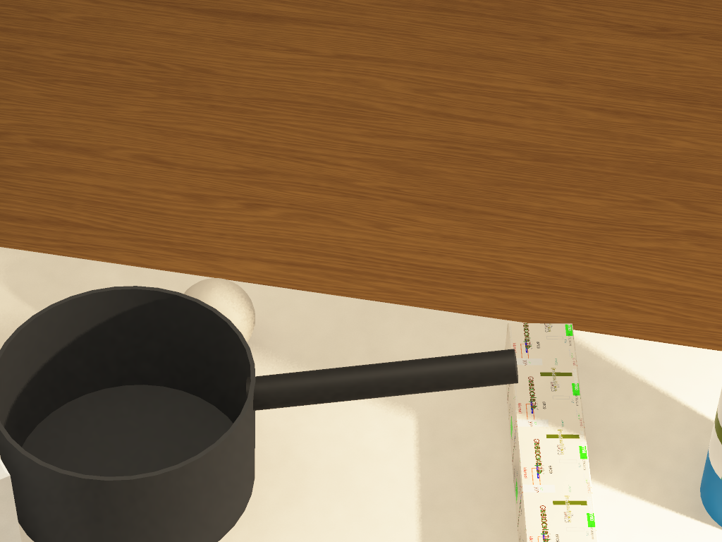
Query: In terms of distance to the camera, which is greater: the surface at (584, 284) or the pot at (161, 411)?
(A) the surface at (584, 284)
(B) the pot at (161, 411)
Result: A
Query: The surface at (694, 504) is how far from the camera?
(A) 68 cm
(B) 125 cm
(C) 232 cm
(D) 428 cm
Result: B
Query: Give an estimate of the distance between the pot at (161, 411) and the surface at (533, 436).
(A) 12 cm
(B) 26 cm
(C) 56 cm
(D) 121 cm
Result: B
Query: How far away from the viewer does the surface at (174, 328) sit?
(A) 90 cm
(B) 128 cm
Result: B
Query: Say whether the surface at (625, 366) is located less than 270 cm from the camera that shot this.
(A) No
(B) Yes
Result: B
